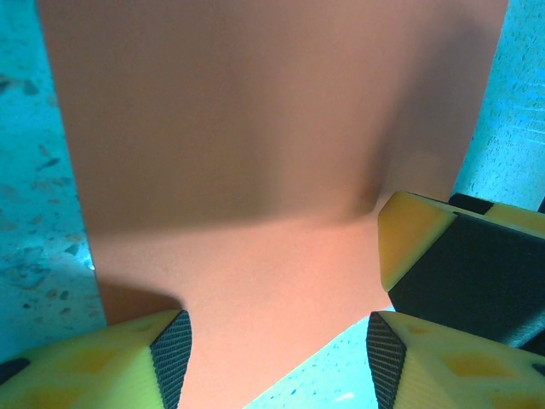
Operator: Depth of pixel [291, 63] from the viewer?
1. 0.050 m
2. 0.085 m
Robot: 2
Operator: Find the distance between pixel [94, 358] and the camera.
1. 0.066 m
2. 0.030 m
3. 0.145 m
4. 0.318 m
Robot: 1
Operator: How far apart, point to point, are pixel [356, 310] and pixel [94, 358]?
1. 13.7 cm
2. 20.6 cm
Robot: 1
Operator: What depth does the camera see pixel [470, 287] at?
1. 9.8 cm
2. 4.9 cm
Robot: 1
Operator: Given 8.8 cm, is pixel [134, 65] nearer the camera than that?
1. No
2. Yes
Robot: 2
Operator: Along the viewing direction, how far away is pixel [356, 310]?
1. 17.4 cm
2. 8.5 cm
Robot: 1
